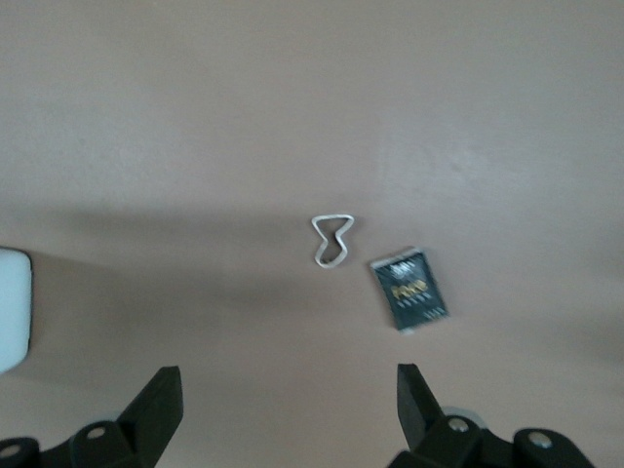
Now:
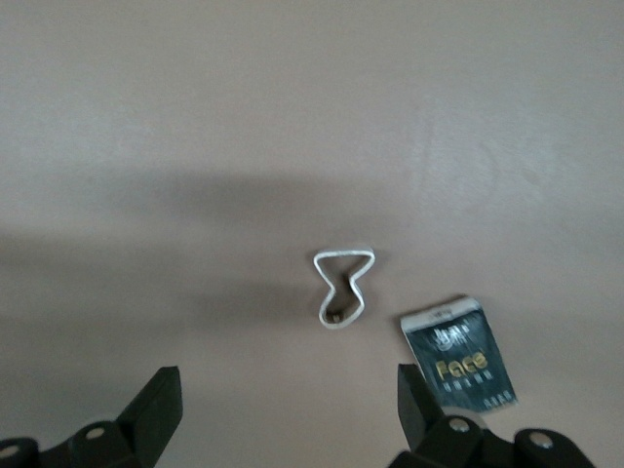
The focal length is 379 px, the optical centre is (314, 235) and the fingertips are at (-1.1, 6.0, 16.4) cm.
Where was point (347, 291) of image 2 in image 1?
[336, 244]
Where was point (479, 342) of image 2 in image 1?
[421, 274]
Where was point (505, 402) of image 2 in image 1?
[440, 315]
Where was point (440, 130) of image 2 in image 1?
[395, 137]
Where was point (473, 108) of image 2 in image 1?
[416, 123]
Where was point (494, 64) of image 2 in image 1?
[430, 94]
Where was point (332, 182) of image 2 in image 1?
[325, 171]
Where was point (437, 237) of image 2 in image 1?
[395, 207]
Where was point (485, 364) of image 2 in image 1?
[425, 288]
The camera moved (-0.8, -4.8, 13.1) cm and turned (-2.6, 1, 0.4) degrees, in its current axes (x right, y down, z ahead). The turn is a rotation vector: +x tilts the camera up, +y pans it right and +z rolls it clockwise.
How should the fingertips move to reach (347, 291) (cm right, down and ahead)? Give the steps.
Same point in image 1: (336, 244)
Lens distortion: small
With the camera's turn undone = (336, 244) rotated by (2.6, -1, -0.4) degrees = (329, 227)
Shift in y = 227 - 291 = -64 px
Pixels from centre = 227 - 235 = -8 px
Depth = (focal length * move down - pixels from centre * move ahead) / shift = (379 * (-4.8) - (-8) * 13.1) / (-64) = (-1819.2 - (-104.8)) / (-64) = -1714.4 / (-64) = 26.8 cm
Right of the camera = (x - centre x) * depth / focal length = (347 - 314) * 26.8 / 379 = 2.3 cm
Down from the camera = (y - centre y) * depth / focal length = (291 - 235) * 26.8 / 379 = 4.0 cm
Offset = (right, down, depth) - fingertips = (2.3, 4.0, 26.8) - (-1.1, 6.0, 16.4) = (3.4, -2.0, 10.4) cm
If I closed now, would that point be between the fingertips? no
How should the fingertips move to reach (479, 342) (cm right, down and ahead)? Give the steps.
Same point in image 1: (421, 274)
Lens distortion: small
With the camera's turn undone = (421, 274) rotated by (2.6, -1, -0.4) degrees = (414, 256)
Shift in y = 256 - 342 = -86 px
Pixels from centre = 256 - 235 = 21 px
Depth = (focal length * move down - pixels from centre * move ahead) / shift = (379 * (-4.8) - 21 * 13.1) / (-86) = (-1819.2 - 275.1) / (-86) = -2094.3 / (-86) = 24.4 cm
Right of the camera = (x - centre x) * depth / focal length = (479 - 314) * 24.4 / 379 = 10.6 cm
Down from the camera = (y - centre y) * depth / focal length = (342 - 235) * 24.4 / 379 = 6.9 cm
Offset = (right, down, depth) - fingertips = (10.6, 6.9, 24.4) - (-1.1, 6.0, 16.4) = (11.7, 0.9, 8.0) cm
If I closed now, would that point be between the fingertips? no
